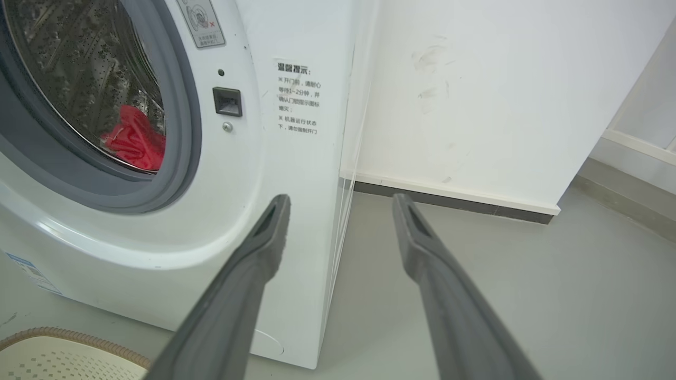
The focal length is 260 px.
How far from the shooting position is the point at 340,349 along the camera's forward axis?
51.2cm

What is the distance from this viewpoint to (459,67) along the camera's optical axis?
669 mm

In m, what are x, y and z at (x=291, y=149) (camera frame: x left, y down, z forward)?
(0.036, -0.030, 0.207)

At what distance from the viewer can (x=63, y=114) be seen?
1.249 feet

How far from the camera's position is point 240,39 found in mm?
186

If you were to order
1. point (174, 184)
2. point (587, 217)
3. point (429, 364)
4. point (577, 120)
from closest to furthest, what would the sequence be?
point (174, 184) → point (429, 364) → point (577, 120) → point (587, 217)

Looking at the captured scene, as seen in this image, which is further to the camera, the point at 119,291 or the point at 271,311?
the point at 119,291

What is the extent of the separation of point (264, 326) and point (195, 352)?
389 millimetres

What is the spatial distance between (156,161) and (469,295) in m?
0.451

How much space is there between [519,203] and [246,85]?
0.922m

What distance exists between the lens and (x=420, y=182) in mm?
879

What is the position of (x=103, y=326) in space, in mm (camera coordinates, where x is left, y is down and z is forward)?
(462, 279, 495)

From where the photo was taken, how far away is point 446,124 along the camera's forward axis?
75.7cm

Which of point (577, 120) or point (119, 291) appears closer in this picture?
point (119, 291)

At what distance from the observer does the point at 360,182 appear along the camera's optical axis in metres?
0.929

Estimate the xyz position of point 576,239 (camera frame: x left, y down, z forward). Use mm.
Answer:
(-778, 170, 816)

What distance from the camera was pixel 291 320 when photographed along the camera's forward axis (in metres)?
0.368

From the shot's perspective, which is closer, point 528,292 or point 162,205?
point 162,205

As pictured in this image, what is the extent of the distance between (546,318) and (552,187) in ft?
1.340

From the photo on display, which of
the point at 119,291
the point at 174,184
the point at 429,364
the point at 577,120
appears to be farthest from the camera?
the point at 577,120

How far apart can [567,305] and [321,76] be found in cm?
82.2

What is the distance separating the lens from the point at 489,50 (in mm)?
633

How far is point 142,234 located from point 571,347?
2.781ft
